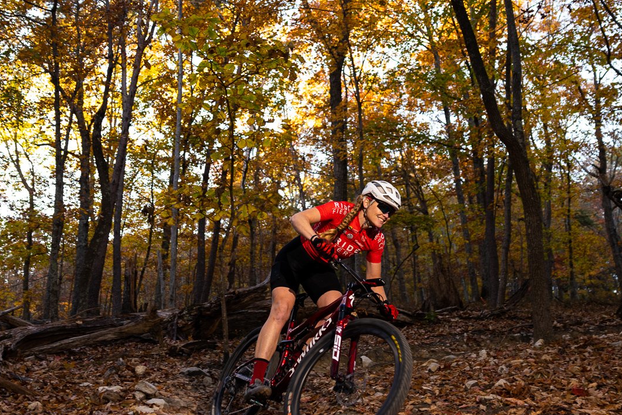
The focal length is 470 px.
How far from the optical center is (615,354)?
266 inches

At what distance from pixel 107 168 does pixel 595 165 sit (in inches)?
754

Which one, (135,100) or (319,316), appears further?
(135,100)

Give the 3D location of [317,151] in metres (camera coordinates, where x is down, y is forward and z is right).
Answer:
(-3.32, 26.81, 0.39)

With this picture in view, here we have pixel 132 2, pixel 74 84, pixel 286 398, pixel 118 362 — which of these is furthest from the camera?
pixel 74 84

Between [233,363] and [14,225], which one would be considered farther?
[14,225]

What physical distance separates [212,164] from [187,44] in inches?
584

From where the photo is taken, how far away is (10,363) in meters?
6.54

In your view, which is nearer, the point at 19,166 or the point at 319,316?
the point at 319,316

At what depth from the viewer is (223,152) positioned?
709 centimetres

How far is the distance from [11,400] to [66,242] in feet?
82.2

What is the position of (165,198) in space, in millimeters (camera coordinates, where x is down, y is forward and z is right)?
(-159, 7197, -2241)

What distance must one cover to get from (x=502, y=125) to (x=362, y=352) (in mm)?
4434

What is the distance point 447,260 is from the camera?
794 inches

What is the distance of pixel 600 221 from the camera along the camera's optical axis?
42878mm

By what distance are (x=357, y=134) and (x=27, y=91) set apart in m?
17.0

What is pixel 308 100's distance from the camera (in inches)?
902

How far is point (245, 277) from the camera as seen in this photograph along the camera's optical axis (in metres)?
46.8

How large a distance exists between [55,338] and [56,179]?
13452mm

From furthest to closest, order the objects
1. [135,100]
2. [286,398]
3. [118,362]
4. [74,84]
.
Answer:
[135,100] → [74,84] → [118,362] → [286,398]

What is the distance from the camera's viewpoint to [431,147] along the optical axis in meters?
18.0

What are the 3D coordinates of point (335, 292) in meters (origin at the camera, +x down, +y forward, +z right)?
(0.80, 4.55, 0.24)

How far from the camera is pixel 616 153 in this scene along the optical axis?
2853cm
